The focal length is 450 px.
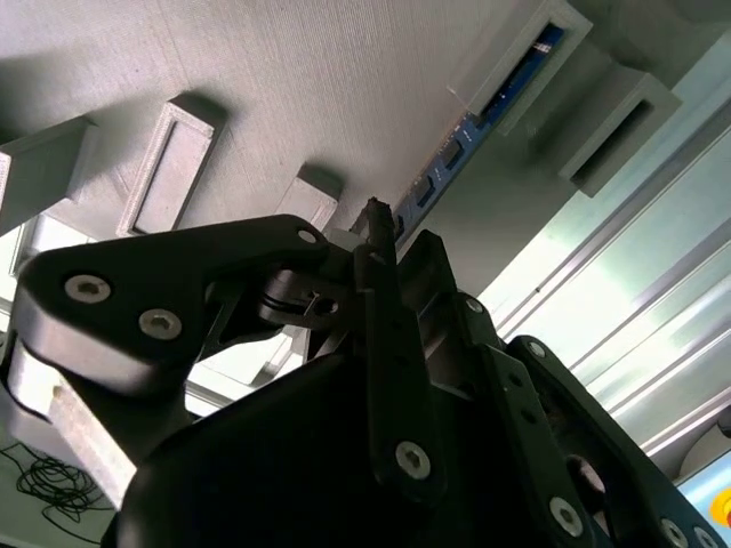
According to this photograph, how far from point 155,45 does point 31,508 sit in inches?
77.11

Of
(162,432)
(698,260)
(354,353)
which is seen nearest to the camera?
(162,432)

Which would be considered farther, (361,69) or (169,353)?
(361,69)

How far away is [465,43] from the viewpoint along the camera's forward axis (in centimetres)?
14.1

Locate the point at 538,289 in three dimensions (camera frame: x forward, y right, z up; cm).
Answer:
(19.5, 7.5, -0.8)

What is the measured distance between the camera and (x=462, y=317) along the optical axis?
114 millimetres

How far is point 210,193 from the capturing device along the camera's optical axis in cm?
17.0

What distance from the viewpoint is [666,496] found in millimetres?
84

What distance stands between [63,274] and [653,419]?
268mm

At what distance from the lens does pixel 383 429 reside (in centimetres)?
6.7

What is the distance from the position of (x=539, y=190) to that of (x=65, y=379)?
0.154m

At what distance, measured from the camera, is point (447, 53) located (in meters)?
0.143

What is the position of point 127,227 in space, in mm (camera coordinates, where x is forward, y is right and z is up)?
(165, -87, 16)

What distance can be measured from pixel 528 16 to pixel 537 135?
1.74 inches

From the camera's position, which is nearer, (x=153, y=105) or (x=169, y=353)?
(x=169, y=353)

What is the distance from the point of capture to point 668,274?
0.620 feet

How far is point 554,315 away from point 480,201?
0.231 ft

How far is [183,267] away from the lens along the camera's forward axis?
0.083m

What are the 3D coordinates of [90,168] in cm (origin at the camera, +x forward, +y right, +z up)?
(16.6, -10.2, 3.8)

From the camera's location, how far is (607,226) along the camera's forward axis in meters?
0.178

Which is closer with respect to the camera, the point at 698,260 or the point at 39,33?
the point at 39,33

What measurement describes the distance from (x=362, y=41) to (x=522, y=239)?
0.305ft

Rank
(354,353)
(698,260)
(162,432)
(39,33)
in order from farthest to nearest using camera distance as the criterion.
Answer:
(698,260)
(39,33)
(354,353)
(162,432)
